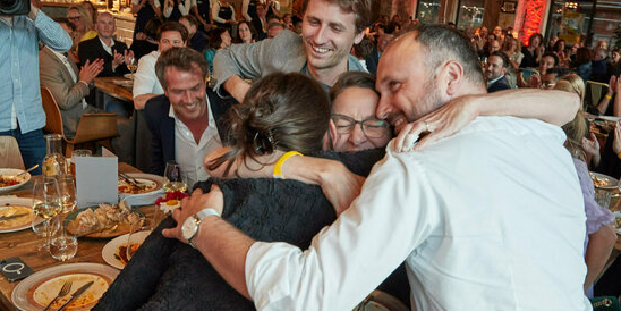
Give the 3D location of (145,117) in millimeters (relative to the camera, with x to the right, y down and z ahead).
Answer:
(-974, -224, 3051)

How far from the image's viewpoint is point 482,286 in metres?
1.10

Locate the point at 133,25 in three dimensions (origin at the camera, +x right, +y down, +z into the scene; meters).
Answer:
(-3.64, -2.66, 10.58)

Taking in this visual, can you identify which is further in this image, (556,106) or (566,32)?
(566,32)

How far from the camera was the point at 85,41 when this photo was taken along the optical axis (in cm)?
560

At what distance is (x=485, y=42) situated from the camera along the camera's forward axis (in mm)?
11374

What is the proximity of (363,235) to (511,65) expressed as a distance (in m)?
6.12

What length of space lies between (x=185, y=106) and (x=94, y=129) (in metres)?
1.88

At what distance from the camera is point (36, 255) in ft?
5.72

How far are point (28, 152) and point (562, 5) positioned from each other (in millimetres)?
14293

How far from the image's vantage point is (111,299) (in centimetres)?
117

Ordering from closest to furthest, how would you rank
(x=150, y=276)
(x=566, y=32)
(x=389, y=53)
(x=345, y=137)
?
(x=150, y=276), (x=389, y=53), (x=345, y=137), (x=566, y=32)

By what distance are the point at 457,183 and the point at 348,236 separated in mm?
248

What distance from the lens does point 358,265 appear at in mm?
986

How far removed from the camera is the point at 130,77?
5705 mm

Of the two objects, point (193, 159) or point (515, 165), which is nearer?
point (515, 165)

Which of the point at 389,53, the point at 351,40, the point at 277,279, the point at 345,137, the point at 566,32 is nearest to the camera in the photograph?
the point at 277,279

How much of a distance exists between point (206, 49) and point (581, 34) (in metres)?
11.6

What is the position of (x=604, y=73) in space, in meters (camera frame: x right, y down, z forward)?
(4.86, -1.36, 8.80)

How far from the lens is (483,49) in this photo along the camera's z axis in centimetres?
1091

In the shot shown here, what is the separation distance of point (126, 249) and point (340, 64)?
1.26 meters

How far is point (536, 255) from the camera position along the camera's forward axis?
3.73 feet

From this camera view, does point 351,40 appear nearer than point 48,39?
Yes
